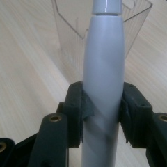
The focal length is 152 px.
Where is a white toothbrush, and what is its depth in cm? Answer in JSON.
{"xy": [103, 70], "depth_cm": 8.3}
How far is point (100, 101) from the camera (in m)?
0.087
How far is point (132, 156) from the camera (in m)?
0.201
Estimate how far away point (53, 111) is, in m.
0.226
